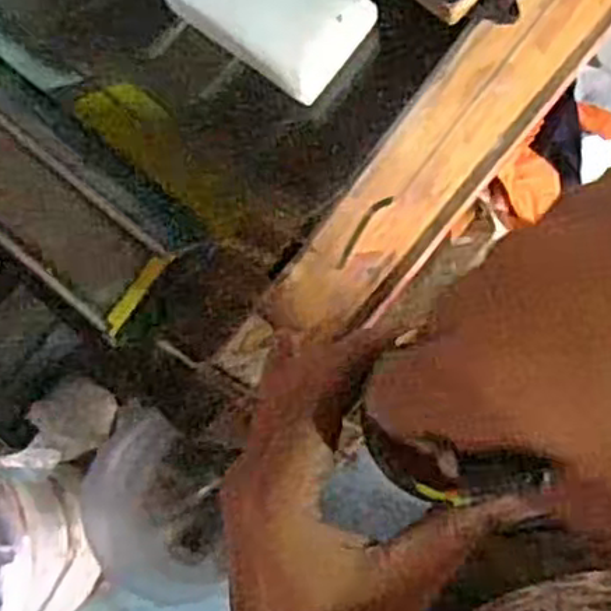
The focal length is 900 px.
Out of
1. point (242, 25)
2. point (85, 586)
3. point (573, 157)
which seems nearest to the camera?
point (242, 25)

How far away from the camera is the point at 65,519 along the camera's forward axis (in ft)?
3.993

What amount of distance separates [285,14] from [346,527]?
0.239 meters

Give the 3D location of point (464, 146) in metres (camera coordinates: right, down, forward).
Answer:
(0.101, -0.101, 0.562)

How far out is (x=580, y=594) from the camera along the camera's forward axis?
1.257 feet

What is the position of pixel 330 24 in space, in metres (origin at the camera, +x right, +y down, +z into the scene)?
(0.012, -0.132, 0.420)

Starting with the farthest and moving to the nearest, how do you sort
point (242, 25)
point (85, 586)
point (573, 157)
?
point (85, 586) > point (573, 157) > point (242, 25)

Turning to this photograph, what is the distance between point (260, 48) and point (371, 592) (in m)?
0.246

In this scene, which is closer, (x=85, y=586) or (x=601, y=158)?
(x=601, y=158)

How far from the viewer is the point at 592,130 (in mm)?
984

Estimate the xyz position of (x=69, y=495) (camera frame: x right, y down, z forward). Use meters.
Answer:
(-0.316, 0.255, 1.251)

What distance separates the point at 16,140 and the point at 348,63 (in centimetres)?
16.1

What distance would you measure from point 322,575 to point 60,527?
96.6 centimetres

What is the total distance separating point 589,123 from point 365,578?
785 mm

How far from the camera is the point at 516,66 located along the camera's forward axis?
1.798 ft

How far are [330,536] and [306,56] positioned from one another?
22.3cm

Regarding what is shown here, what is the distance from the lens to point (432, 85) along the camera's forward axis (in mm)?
455

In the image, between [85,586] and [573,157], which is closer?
[573,157]

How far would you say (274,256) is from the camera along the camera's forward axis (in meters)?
0.449

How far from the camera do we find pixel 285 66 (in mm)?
421

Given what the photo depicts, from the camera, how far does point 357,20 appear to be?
428mm

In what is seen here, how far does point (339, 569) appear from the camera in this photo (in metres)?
0.317

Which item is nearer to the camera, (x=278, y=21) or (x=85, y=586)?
(x=278, y=21)
